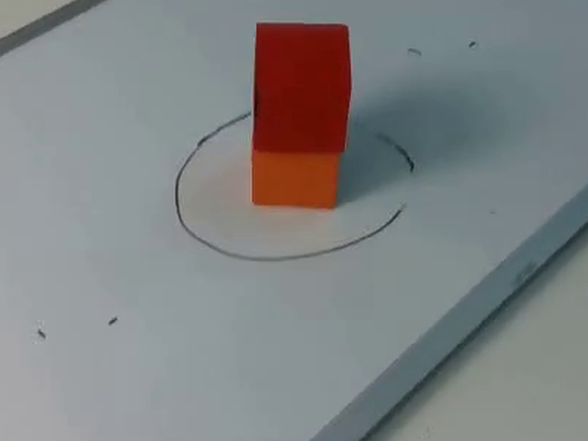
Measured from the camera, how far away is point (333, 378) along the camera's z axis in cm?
45.5

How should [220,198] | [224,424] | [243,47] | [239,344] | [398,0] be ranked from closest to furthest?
1. [224,424]
2. [239,344]
3. [220,198]
4. [243,47]
5. [398,0]

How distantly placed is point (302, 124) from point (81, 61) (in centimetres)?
22.3

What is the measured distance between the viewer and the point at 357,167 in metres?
0.558

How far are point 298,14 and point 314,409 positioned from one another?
33.5cm

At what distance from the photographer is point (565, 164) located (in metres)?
0.565

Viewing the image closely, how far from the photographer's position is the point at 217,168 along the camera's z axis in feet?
1.817

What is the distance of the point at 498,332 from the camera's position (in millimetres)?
483

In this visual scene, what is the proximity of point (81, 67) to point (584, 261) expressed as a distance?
0.354m

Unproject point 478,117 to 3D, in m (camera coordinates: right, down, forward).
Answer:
(0.118, -0.066, 0.592)

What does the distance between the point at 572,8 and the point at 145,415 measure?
0.443 m

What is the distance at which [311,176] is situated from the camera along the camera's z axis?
0.512 m

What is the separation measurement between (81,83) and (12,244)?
0.148 m

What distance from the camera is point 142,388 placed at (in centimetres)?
44.8

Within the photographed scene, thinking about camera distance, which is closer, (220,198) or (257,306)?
(257,306)

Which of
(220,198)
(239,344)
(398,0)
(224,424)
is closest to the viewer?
(224,424)

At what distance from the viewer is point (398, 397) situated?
1.479ft

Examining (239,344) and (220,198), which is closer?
(239,344)

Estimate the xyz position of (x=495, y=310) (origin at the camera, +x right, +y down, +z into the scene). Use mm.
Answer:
(109, 49, 491)

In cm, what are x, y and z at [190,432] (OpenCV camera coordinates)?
(-5.0, 10.3, 43.2)

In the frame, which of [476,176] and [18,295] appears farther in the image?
[476,176]

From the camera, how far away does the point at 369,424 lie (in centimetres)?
43.9

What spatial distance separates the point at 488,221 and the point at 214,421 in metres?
0.202
